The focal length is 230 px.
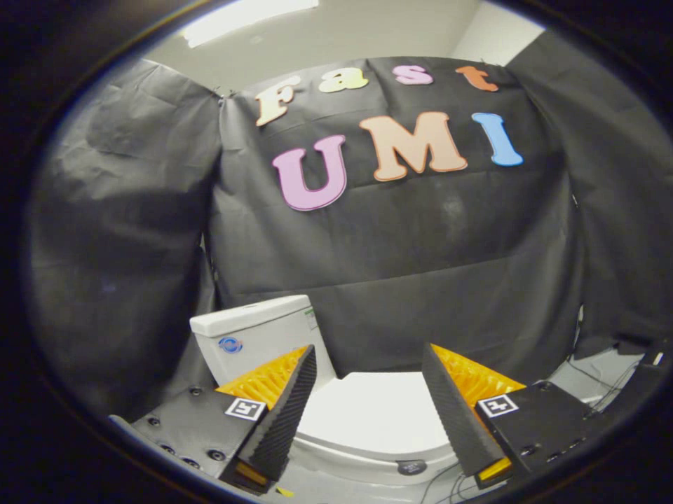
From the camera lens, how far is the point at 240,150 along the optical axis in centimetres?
91.2

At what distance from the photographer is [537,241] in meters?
0.650

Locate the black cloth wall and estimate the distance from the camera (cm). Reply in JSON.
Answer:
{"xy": [409, 280], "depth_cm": 76.3}

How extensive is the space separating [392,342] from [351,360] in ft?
0.602

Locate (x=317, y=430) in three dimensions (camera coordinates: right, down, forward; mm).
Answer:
(-59, 401, 320)

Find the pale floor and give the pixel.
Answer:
[595, 381]

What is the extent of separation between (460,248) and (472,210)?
0.551 feet

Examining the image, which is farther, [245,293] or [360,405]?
[245,293]

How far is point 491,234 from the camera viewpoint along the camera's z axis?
690mm

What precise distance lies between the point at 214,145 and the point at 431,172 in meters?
0.975

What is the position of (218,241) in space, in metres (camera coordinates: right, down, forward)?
(-0.503, -0.056, 0.883)

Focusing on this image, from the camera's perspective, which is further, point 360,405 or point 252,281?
point 252,281

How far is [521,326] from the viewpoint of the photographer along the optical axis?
64.7cm

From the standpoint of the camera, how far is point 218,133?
89.2cm

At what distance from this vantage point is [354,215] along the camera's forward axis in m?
0.799

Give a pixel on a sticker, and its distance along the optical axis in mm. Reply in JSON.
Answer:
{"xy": [310, 318], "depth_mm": 652}

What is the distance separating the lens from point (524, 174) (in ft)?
2.093

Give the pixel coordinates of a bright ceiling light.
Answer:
[248,17]

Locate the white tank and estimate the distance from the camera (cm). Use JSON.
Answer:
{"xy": [255, 336], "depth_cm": 47.6}

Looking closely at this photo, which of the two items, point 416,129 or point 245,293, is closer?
point 416,129

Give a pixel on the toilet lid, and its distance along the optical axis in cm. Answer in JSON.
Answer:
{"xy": [374, 416], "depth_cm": 34.6}

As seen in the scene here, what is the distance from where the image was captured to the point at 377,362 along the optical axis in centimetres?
77.7

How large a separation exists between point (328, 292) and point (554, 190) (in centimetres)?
109.1
